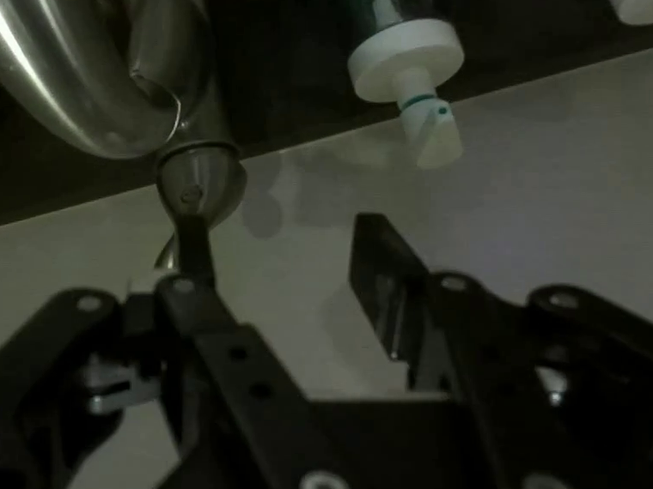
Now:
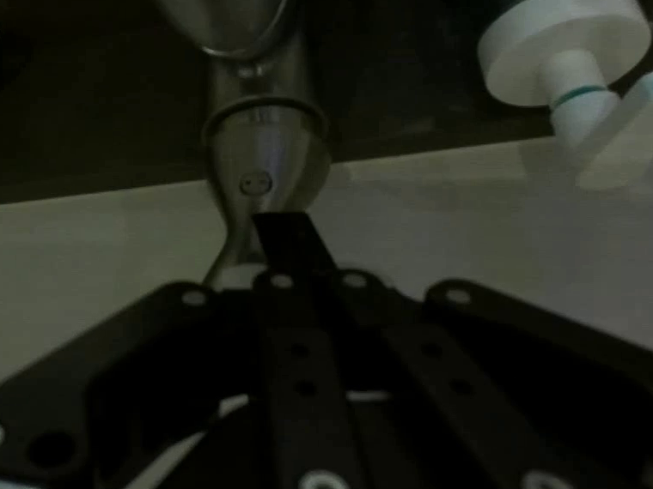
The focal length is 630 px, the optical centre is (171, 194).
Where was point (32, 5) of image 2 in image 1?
hidden
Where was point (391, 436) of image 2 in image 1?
on the gripper
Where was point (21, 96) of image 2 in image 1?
[15, 131]
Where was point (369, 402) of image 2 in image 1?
on the gripper
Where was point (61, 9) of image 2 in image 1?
hidden
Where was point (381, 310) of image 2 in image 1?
on the gripper
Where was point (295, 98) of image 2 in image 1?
[215, 140]
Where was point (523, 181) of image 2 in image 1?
[410, 146]
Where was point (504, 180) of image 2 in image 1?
[396, 147]
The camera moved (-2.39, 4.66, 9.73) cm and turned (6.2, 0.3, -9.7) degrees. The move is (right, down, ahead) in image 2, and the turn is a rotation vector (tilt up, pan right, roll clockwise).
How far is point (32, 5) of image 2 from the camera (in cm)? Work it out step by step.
Same point in image 1: hidden, so can't triangulate
Depth by eye ≈ 38.1 cm
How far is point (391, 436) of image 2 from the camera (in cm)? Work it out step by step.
Same point in image 1: it moves with the camera, so can't triangulate
Depth by eye ≈ 8.8 cm
